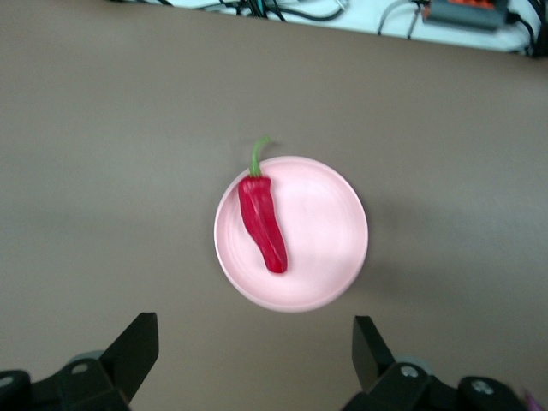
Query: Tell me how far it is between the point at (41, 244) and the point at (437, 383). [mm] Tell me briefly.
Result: The distance from the point at (41, 244) to the point at (437, 383) is 542 millimetres.
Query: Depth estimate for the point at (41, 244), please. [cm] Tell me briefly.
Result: The estimated depth of the point at (41, 244) from the camera is 47.8 centimetres.
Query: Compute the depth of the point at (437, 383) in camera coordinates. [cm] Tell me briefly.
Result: The point at (437, 383) is at a depth of 10.6 centimetres.
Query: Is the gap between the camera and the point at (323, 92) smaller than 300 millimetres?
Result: No.
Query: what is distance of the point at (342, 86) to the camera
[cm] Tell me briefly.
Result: The point at (342, 86) has a depth from the camera of 44.2 centimetres.
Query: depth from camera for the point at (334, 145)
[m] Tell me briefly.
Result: Relative to the camera, the point at (334, 145) sits at a depth of 0.446 metres.
